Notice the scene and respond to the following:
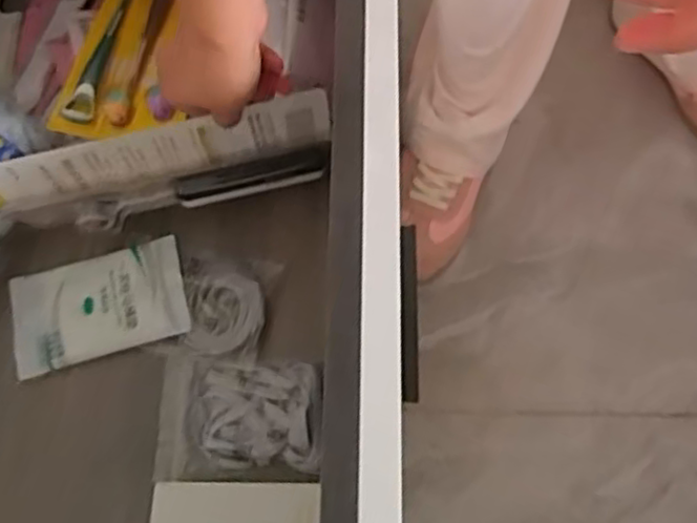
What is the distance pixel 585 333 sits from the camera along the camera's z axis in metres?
0.632

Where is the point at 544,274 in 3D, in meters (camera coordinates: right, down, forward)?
(0.186, 0.012, 0.659)

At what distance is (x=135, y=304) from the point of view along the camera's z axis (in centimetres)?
51.1

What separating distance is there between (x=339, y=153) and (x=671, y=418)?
1.301 feet

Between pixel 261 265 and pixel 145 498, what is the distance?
7.00 inches

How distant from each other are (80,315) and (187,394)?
0.097 m

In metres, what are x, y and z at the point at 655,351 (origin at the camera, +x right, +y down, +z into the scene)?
(0.274, 0.080, 0.618)

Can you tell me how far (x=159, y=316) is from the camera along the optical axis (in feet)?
1.674

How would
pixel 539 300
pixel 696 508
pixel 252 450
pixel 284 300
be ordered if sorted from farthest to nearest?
pixel 539 300 → pixel 696 508 → pixel 284 300 → pixel 252 450

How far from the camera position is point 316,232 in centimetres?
53.4

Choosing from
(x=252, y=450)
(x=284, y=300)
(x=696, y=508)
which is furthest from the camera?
(x=696, y=508)

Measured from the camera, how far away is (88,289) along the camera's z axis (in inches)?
20.36

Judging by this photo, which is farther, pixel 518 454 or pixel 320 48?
pixel 518 454

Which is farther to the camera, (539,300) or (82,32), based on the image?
(539,300)

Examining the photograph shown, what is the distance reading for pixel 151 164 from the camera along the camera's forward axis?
0.496 metres

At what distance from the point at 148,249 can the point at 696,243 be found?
0.501 metres

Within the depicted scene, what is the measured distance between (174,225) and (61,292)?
3.70 inches

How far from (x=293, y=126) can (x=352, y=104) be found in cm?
11.4

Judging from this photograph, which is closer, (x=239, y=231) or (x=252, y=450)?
(x=252, y=450)

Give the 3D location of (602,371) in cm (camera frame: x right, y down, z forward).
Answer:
(22.5, 9.7, 61.6)

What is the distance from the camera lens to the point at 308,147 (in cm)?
51.8

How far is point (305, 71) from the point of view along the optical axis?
0.518 metres

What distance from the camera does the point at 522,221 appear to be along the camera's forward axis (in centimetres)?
67.7
